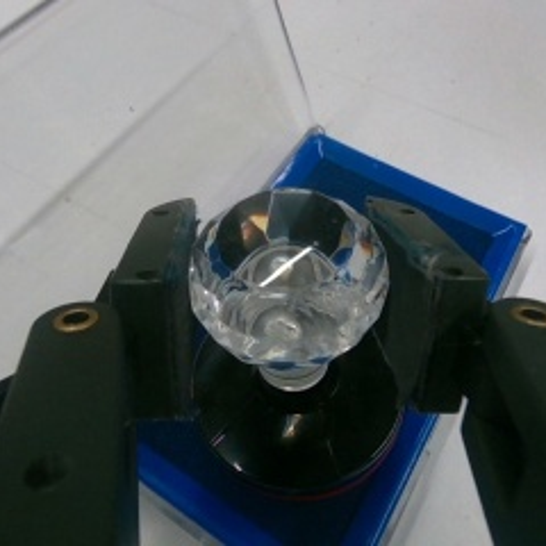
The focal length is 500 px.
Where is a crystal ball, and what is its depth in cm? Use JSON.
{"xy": [280, 303], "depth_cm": 8.9}
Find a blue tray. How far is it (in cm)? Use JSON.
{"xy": [242, 517], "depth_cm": 12.4}
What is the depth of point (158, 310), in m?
0.080
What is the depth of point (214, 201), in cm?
19.3
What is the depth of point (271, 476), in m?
0.105
